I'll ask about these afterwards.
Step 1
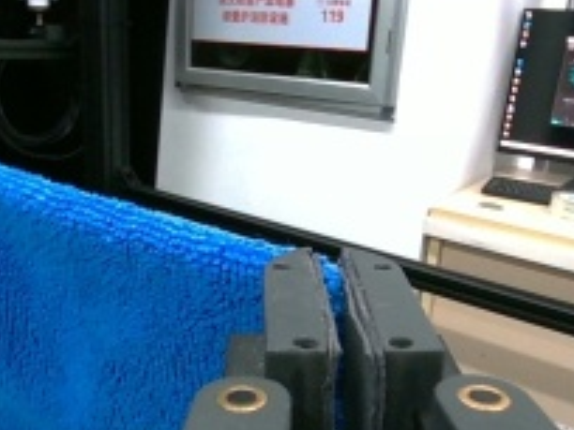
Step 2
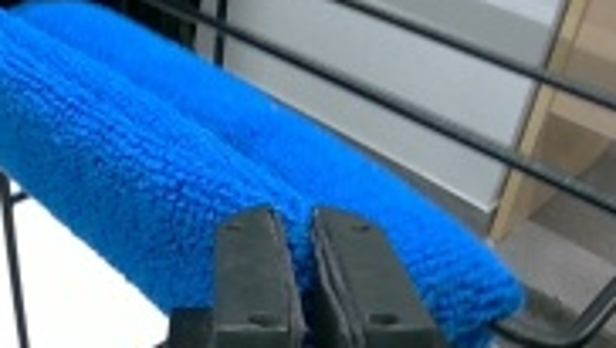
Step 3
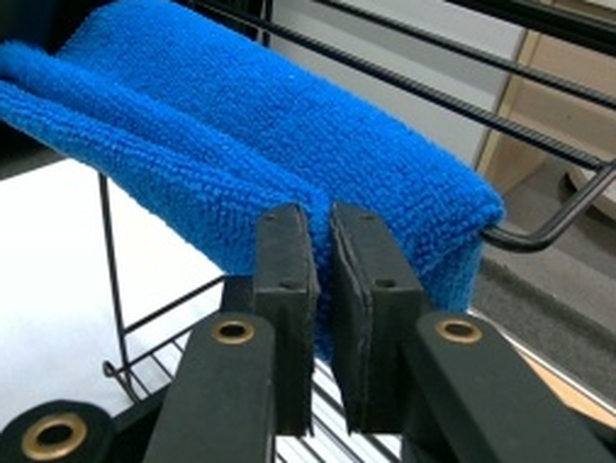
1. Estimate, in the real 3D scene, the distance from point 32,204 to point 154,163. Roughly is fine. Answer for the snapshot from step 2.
It's about 48 cm.
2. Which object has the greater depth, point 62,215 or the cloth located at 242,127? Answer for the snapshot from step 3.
Point 62,215 is further away.
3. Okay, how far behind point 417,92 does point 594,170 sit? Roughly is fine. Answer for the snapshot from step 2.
By about 33 cm.
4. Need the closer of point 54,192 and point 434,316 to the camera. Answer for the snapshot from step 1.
That's point 54,192.
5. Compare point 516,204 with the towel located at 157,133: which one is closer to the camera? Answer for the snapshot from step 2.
the towel located at 157,133
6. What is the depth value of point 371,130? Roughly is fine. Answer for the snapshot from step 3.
Its depth is about 11 cm.
